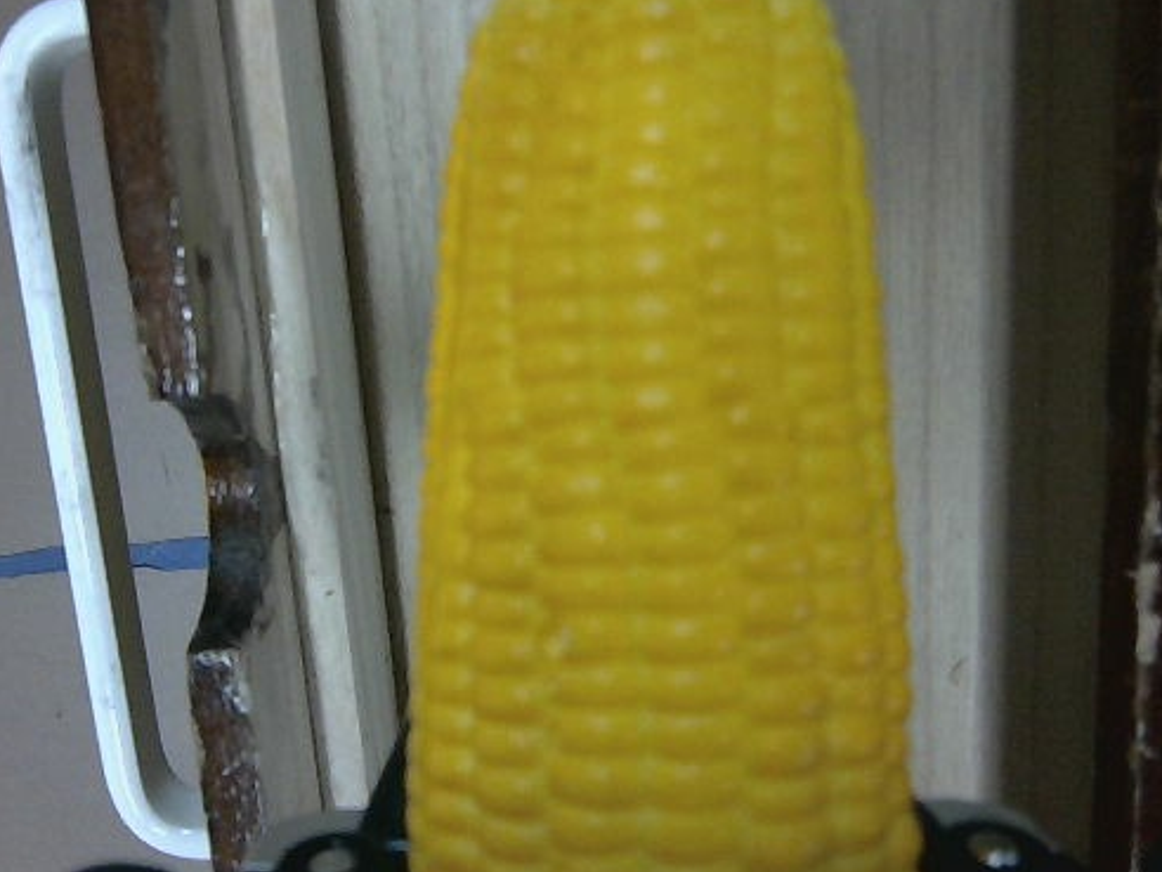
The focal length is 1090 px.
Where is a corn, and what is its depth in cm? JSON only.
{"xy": [662, 655], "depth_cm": 10.5}
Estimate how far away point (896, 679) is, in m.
0.11
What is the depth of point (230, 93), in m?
0.16
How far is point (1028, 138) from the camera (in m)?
0.17
